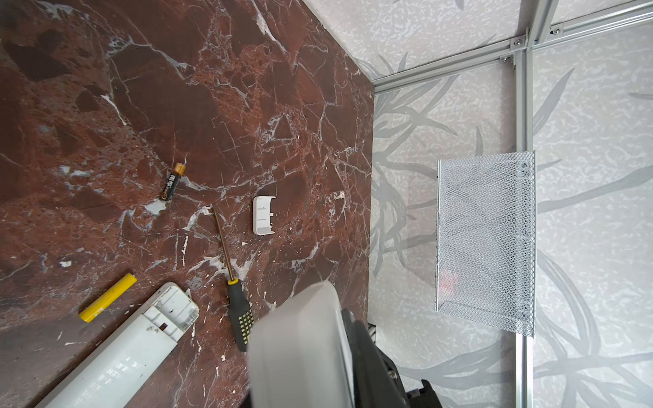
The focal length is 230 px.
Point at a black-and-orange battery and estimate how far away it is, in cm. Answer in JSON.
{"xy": [175, 176], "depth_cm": 24.9}
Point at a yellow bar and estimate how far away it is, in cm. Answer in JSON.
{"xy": [100, 303], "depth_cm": 20.1}
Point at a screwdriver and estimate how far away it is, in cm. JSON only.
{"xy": [241, 319], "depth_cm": 30.3}
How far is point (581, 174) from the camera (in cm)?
49.6
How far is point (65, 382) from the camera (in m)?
0.186
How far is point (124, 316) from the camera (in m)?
0.222
